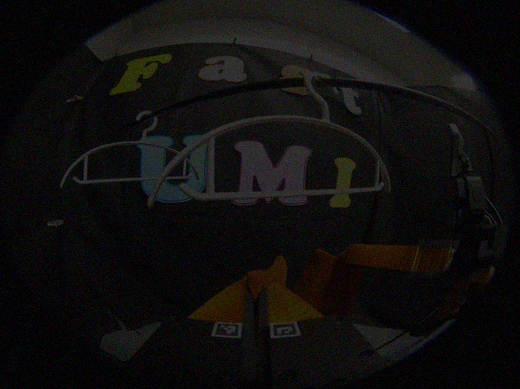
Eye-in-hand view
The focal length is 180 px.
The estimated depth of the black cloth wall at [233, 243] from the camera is 25.9 inches.
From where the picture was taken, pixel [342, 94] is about 29.2 inches away.
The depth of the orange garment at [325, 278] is 6.7 inches.
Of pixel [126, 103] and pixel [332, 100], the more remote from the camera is pixel [332, 100].
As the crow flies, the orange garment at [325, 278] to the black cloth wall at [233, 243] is 20.9 inches.
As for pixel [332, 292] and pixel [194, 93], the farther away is pixel [194, 93].
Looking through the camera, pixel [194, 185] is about 23.8 inches away.
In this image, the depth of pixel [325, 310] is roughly 5.9 inches.
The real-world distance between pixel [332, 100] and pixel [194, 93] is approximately 27.0 inches.
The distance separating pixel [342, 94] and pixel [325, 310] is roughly 41.9 inches.
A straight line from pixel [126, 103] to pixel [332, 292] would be 38.9 inches long.
